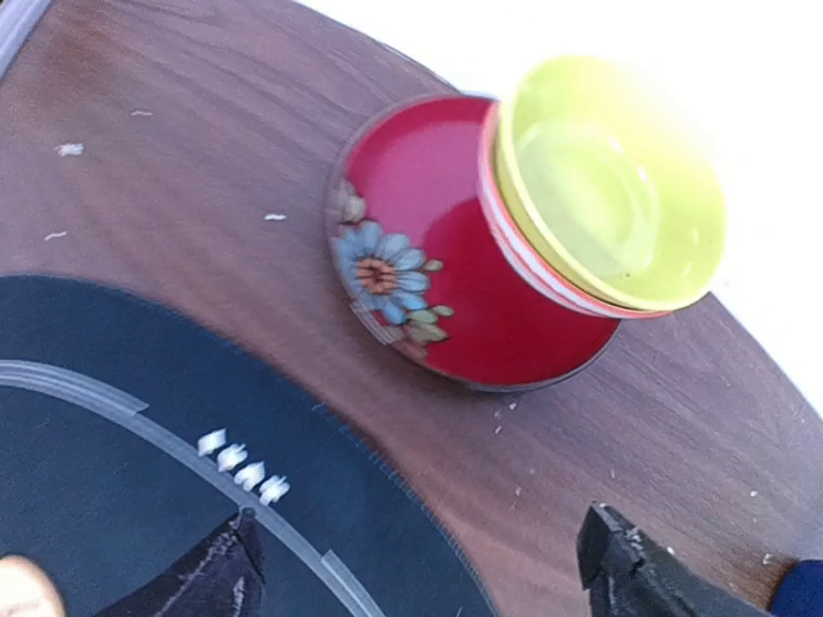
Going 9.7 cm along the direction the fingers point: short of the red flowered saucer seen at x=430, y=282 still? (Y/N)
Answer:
Y
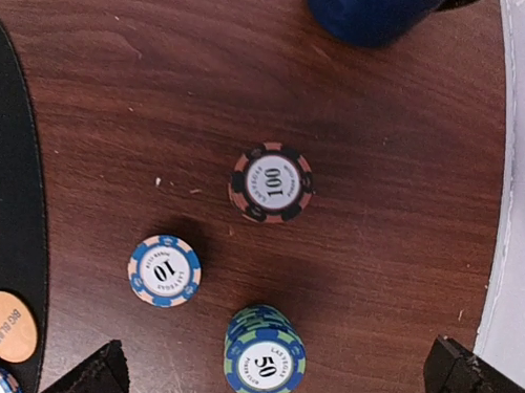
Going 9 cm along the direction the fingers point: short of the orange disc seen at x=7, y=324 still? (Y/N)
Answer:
N
